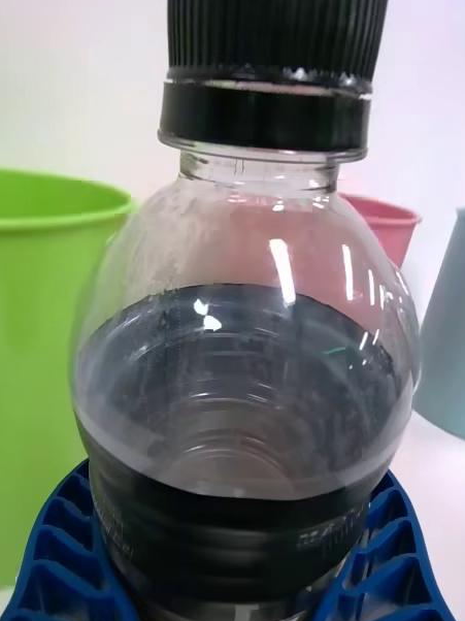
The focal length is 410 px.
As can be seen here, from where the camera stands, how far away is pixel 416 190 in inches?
20.31

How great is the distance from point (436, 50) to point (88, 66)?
0.374 m

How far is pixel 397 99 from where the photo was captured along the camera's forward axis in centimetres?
44.5

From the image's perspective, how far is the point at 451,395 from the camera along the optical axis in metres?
0.431

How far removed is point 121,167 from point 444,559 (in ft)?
1.295

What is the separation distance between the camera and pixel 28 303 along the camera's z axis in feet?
0.572

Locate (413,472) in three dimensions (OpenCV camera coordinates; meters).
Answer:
(0.169, 0.152, 0.375)

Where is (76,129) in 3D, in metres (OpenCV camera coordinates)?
(-0.120, -0.140, 0.312)

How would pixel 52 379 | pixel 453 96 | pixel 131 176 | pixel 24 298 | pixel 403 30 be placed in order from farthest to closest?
1. pixel 453 96
2. pixel 403 30
3. pixel 131 176
4. pixel 52 379
5. pixel 24 298

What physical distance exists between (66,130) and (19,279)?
19.2cm

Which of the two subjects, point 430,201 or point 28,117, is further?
point 430,201

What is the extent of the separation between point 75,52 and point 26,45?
1.28 inches

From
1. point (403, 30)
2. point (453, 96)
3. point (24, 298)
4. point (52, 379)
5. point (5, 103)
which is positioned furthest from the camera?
point (453, 96)

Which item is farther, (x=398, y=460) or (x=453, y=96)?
(x=453, y=96)

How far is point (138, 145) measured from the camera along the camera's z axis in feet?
1.109

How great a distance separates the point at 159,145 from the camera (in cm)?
34.6

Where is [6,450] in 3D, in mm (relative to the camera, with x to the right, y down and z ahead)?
(-114, 70, 200)

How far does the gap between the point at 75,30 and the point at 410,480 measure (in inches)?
17.89

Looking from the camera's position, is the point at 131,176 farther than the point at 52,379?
Yes

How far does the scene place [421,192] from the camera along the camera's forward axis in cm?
52.3

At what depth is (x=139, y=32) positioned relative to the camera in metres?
0.306

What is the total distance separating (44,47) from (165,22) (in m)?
0.093

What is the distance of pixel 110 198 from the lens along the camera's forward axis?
0.861 feet
